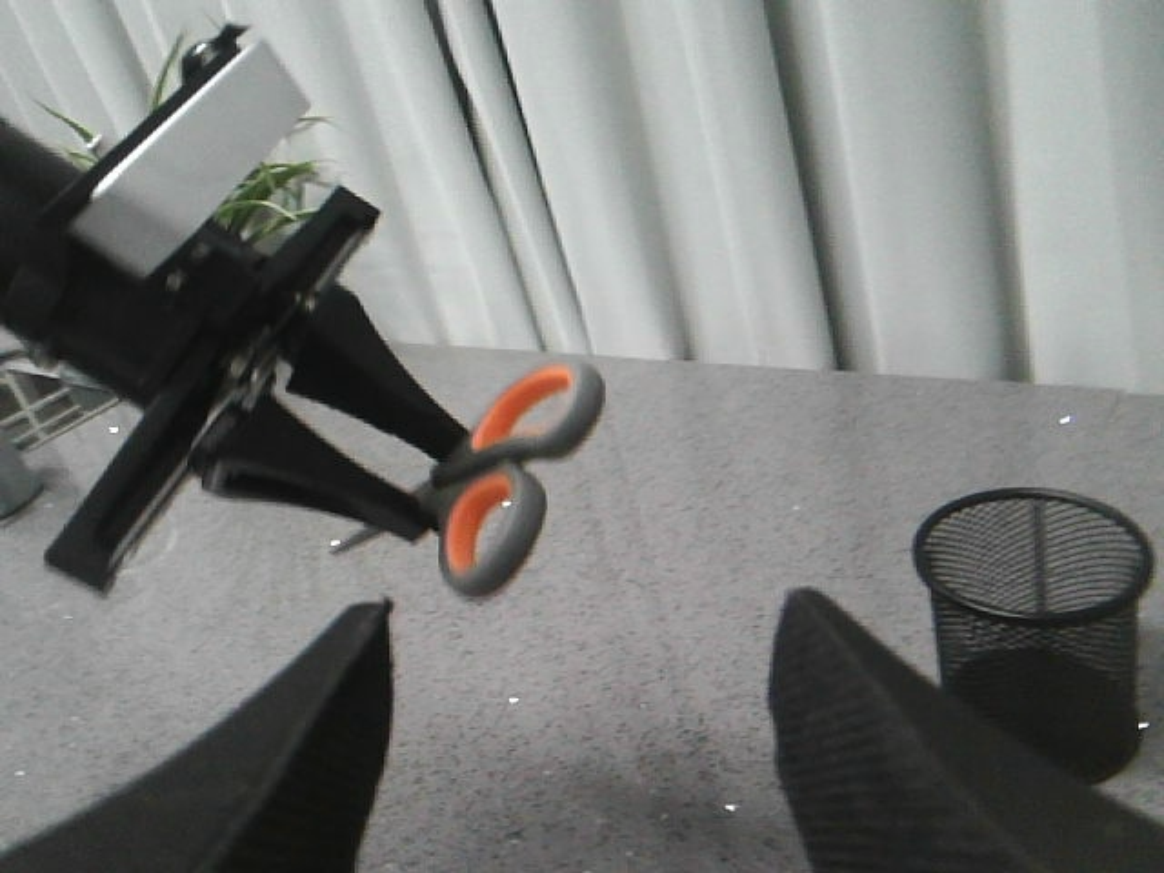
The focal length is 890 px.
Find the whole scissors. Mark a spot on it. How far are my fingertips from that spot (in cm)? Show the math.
Where the fingertips would meet: pixel (594, 659), depth ≈ 11.7 cm
Whole scissors: pixel (482, 477), depth ≈ 31.8 cm
Forward = object depth - fingertip depth = 31.8 - 11.7 = 20.1 cm
Right of the fingertips ≈ -3.9 cm
Down from the fingertips ≈ -1.0 cm
Straight-line distance = sqrt(forward^2 + right^2 + down^2) = sqrt(20.1^2 + (-3.9)^2 + (-1.0)^2) = 20.5 cm
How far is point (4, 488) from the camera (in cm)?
94.8
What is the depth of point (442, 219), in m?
0.953
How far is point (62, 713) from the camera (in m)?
0.625
